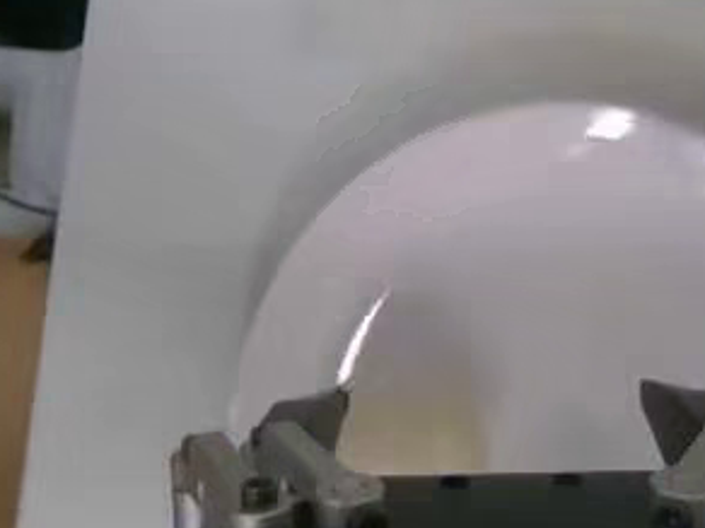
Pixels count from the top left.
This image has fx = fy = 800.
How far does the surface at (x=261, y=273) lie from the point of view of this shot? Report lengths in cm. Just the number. 42.2
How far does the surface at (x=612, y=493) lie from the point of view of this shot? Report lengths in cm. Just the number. 15.6
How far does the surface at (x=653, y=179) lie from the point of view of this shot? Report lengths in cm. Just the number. 38.2
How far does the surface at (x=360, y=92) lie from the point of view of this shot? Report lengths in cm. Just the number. 42.0
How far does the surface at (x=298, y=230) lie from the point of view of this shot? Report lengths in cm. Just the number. 42.1
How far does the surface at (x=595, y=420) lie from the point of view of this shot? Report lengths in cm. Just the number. 38.9
